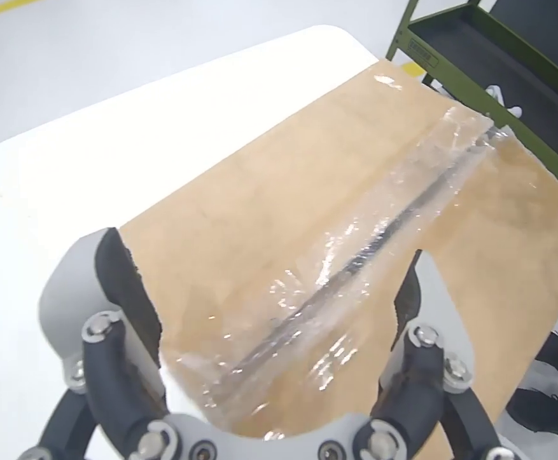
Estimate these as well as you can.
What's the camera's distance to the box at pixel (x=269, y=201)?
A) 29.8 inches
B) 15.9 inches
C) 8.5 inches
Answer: C
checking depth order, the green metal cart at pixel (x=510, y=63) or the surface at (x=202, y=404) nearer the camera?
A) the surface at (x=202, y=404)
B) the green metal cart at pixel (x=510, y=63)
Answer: A
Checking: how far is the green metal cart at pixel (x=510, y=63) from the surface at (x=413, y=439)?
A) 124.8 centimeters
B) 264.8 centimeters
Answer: A
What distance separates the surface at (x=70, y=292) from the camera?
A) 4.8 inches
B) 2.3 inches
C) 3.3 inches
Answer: C
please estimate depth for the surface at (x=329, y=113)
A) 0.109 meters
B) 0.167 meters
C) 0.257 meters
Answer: C
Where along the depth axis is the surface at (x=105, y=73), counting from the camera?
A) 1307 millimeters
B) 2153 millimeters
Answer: A
